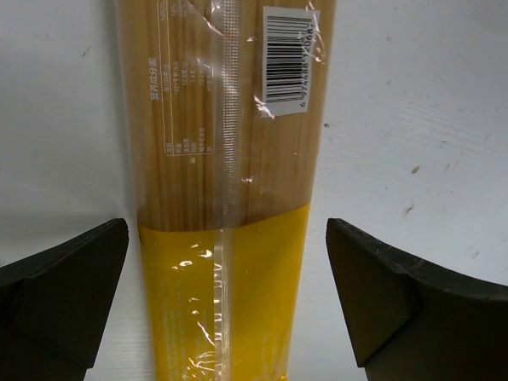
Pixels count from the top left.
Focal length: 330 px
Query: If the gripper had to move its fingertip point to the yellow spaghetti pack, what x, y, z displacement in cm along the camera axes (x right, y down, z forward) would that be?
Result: (0.1, -6.1, -3.7)
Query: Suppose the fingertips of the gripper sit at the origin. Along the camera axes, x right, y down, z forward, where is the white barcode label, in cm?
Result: (2.5, -7.4, -3.0)
